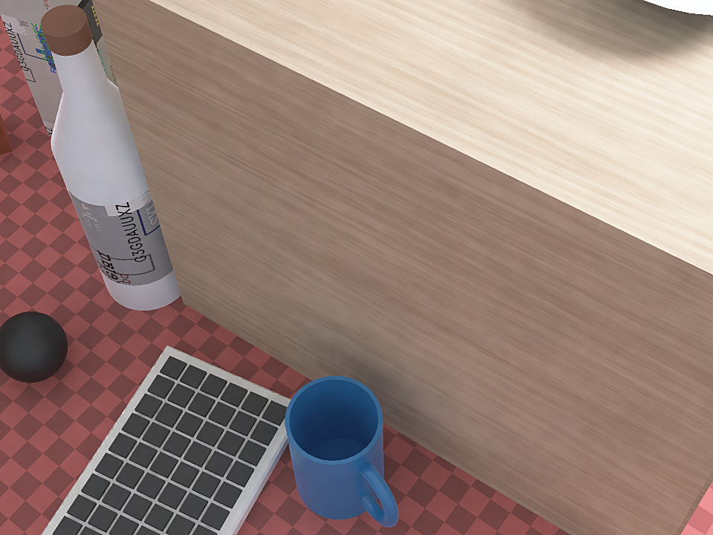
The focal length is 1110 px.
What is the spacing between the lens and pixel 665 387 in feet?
2.011

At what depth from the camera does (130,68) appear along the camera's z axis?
0.706m

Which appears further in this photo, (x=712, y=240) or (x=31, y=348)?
(x=31, y=348)

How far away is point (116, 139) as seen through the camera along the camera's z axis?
2.601 ft

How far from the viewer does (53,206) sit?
1023 mm

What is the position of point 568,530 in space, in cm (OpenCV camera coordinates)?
(15.9, 19.6, 83.2)

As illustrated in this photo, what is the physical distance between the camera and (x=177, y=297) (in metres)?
0.962

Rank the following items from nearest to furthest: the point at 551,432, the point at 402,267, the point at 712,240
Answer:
the point at 712,240 < the point at 402,267 < the point at 551,432

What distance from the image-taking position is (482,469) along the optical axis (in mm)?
844

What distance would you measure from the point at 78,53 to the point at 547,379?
1.216 feet

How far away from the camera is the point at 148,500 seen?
843 mm

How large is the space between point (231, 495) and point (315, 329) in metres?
0.141

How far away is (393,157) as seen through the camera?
604mm

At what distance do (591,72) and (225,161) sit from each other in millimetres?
250

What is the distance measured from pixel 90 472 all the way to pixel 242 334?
0.166 meters

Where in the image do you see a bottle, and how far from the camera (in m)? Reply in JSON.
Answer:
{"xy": [105, 169], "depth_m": 0.801}

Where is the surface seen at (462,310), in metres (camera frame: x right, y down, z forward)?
(0.065, 0.026, 0.683)

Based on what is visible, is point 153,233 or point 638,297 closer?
point 638,297
